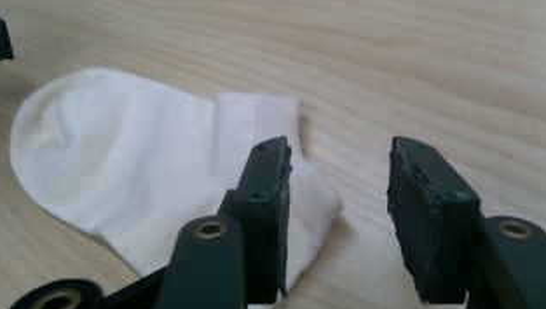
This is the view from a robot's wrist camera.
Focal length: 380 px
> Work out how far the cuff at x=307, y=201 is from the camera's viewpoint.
about 133 millimeters
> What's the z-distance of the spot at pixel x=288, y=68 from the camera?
about 190 millimeters
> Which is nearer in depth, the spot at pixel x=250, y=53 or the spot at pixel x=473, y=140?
the spot at pixel x=473, y=140
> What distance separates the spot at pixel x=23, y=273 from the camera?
about 179 millimeters
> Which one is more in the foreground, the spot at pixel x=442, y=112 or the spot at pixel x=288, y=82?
the spot at pixel x=442, y=112
